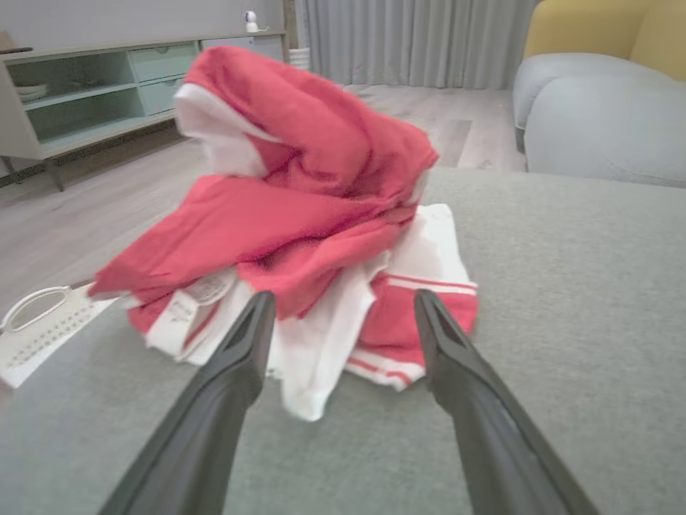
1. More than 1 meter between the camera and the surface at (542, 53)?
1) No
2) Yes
2
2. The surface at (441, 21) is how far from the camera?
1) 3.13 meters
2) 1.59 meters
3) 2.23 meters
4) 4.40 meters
1
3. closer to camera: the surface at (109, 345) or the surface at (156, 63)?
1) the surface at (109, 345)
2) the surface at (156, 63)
1
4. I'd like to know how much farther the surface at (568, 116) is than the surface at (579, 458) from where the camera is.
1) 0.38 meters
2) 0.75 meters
2
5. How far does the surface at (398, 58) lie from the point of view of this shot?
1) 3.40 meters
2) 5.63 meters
1
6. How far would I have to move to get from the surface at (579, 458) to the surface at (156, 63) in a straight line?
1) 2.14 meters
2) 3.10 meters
1
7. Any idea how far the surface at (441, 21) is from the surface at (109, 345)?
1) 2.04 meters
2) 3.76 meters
2
